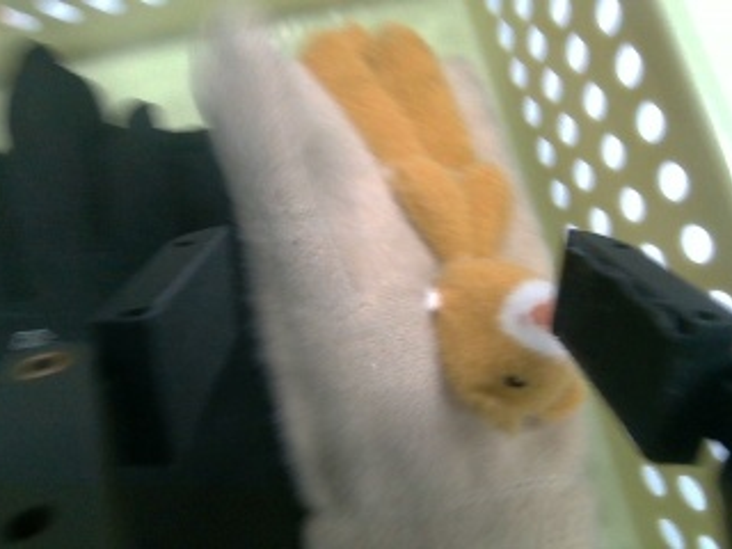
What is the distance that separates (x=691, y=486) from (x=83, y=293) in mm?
177

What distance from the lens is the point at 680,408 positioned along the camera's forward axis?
7.3cm

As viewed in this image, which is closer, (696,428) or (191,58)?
(696,428)

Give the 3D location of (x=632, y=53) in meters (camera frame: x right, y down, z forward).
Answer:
(0.064, -0.053, 0.118)

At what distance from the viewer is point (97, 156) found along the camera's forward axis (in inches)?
6.43

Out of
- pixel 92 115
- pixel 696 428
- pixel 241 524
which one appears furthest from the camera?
pixel 92 115

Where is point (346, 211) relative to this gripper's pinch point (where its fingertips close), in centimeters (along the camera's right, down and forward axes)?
(-1.4, -1.8, 1.4)

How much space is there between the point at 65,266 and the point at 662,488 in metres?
0.192

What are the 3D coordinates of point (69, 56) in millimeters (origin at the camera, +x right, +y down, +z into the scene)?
(-108, -80, 180)

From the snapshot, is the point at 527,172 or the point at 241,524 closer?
the point at 241,524

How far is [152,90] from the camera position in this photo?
0.179 m

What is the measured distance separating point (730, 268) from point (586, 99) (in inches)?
2.34

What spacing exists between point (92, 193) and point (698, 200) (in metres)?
0.170

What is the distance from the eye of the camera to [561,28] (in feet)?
0.461

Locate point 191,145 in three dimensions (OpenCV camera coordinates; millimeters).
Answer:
(-58, -43, 163)

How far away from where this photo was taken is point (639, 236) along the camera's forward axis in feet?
0.422

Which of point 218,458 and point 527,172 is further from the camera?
point 527,172

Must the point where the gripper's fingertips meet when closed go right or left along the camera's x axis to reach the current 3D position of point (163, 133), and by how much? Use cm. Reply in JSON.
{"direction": "left", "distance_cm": 7.7}

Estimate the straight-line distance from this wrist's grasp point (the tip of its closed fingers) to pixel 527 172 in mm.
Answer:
86

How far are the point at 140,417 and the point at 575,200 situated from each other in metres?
0.131

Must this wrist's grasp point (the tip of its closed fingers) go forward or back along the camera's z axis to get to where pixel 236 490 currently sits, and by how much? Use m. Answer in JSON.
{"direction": "forward", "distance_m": 0.035}

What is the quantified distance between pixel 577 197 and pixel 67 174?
6.36 inches

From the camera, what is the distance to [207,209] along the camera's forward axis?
159mm

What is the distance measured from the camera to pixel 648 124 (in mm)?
118

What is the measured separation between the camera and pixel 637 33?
0.115 m

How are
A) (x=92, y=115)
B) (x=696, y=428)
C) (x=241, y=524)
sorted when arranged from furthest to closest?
(x=92, y=115), (x=241, y=524), (x=696, y=428)

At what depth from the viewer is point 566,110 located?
0.481 ft
